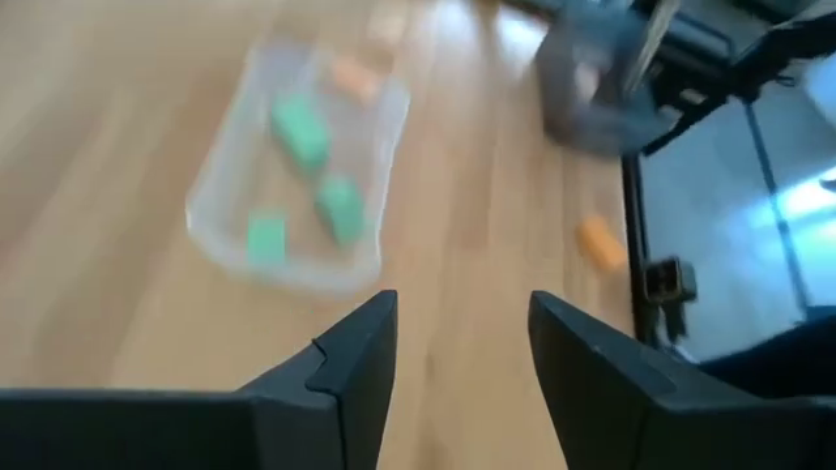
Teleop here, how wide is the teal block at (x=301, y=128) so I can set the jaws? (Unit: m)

Best guess: 0.042 m.

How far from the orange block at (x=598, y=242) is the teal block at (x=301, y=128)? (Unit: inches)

Close to 13.9 in.

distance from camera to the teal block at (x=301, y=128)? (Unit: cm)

I'd say 39.6 cm.

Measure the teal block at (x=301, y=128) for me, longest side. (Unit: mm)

73 mm, roughly.

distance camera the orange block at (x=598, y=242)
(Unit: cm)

Estimated at 49.4 cm.

